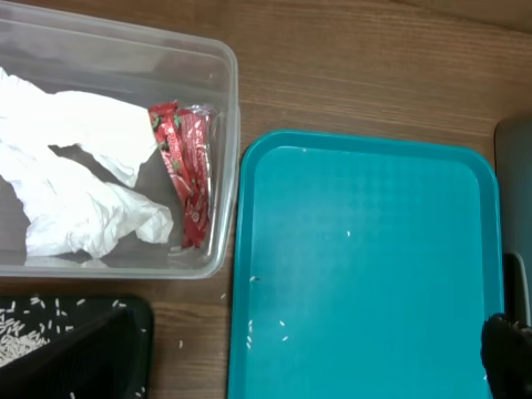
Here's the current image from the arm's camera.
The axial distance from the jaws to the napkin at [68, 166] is 22.0 cm.
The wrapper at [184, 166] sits 27.7 cm from the gripper's fingertips.
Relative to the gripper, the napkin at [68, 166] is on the left.
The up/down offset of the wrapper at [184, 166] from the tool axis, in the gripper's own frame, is 4.8 cm down.
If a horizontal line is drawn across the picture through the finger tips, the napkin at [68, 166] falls above it.
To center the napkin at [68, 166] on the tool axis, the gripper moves 21.2 cm left and 3.8 cm down.
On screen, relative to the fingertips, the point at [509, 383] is lower.
